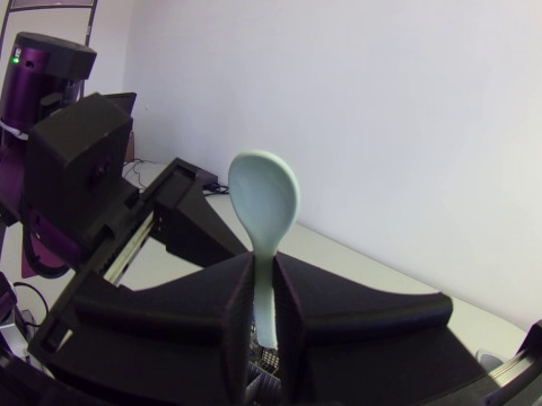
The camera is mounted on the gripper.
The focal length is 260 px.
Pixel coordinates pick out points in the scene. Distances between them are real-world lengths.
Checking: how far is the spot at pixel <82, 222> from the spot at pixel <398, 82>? I'd say 763mm.
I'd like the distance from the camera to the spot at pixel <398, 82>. 606mm.
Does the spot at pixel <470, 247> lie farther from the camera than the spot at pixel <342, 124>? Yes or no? No
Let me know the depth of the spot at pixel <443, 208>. 601mm or so.
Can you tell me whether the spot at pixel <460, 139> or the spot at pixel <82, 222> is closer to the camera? Pretty sure it's the spot at pixel <82, 222>.
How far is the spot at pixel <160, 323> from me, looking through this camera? About 37mm.
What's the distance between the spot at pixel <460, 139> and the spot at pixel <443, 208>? About 196mm apart.
